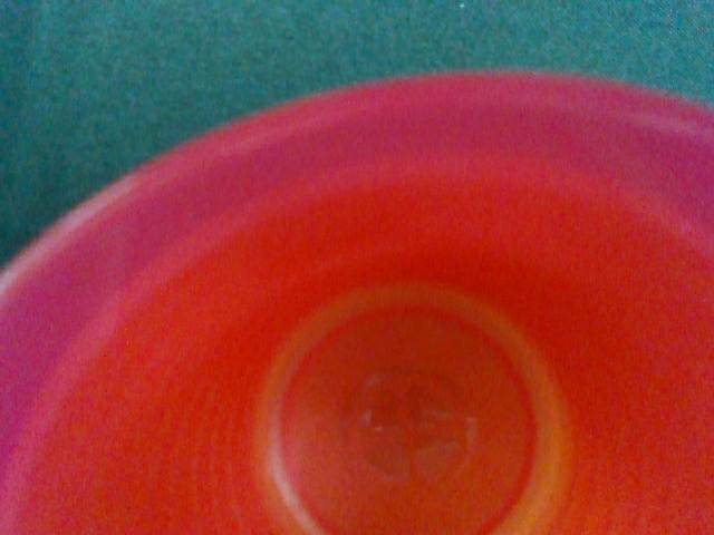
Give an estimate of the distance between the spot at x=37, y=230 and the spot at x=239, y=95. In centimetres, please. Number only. 5.0
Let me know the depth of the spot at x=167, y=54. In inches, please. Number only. 5.6
